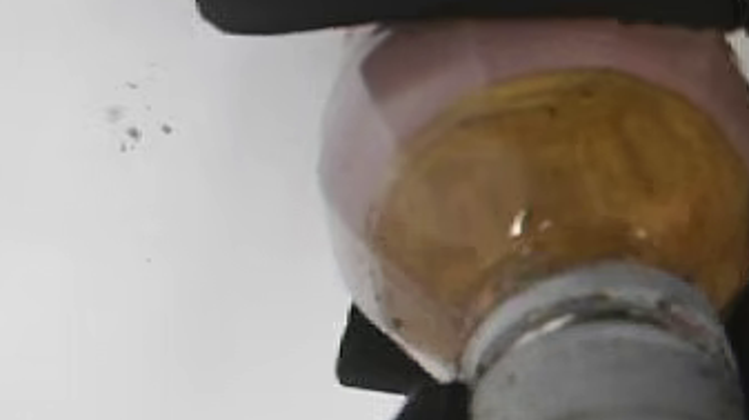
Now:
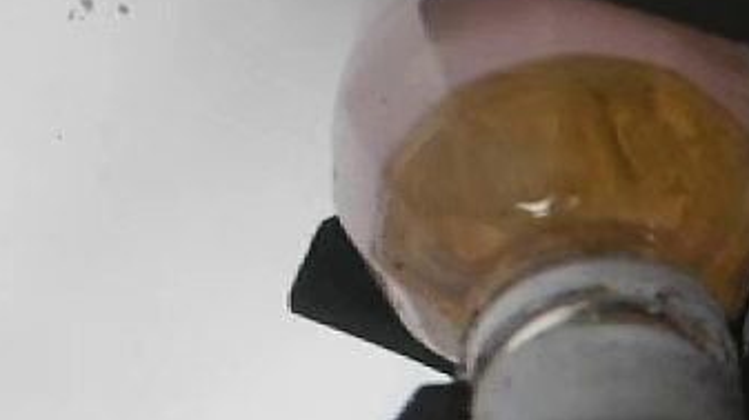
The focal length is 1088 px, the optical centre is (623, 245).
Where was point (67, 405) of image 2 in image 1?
out of view
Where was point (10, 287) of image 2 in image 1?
[133, 409]
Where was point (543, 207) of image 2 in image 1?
[502, 232]
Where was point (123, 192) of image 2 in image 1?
[208, 297]
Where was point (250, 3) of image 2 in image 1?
[273, 95]
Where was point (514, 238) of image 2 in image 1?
[483, 268]
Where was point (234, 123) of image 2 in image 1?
[289, 209]
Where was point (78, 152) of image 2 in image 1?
[159, 271]
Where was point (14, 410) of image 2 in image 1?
out of view
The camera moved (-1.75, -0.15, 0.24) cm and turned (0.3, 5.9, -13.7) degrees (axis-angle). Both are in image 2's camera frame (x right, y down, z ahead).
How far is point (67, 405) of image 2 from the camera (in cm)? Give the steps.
In image 1: out of view, so can't triangulate
Depth by eye ≈ 39.9 cm
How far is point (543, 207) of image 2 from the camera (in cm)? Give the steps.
In image 1: (502, 232)
Lens distortion: small
Corrected for the turn = (502, 232) rotated by (-0.3, -5.9, 13.7) degrees = (394, 195)
Shift in x = 394 − 543 = -149 px
Pixels from centre = 394 − 623 = -229 px
Depth = (focal length × move right − pixels from centre × move ahead) ÷ shift = (1088 × (-1.75) − (-229) × 0.24) ÷ (-149) = (-1904 − (-54.96)) ÷ (-149) = -1849.04 ÷ (-149) = 12.4 cm
